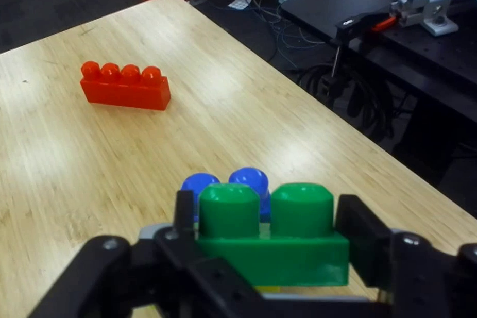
<question>Please tell me whether the red plastic four-stud brick at (124,83) or the small bright green plastic brick at (274,224) is farther from the camera.</question>
<answer>The red plastic four-stud brick is the farther one.</answer>
<question>Edge to edge, how wide is the red plastic four-stud brick at (124,83), in cm? Round it.</question>
<answer>6cm or so.</answer>
<question>Give me the longest visible dimension of the red plastic four-stud brick at (124,83). Measure in cm. Round it.</question>
<answer>I'd guess 13cm.</answer>
<question>distance from the red plastic four-stud brick at (124,83) to the small bright green plastic brick at (274,224), in cm? Round it.</question>
<answer>They're about 43cm apart.</answer>
<question>Planning a pinch grasp: is the small bright green plastic brick at (274,224) narrower than the 6cm finger gap? (Y/N)</question>
<answer>Y</answer>
